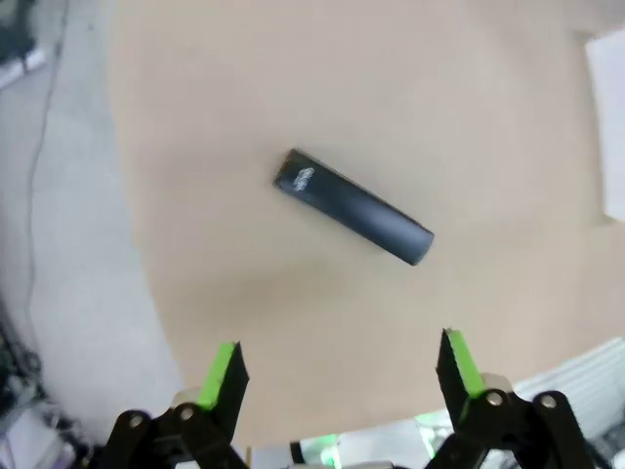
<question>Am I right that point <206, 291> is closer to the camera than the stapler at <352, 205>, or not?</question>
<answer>no</answer>
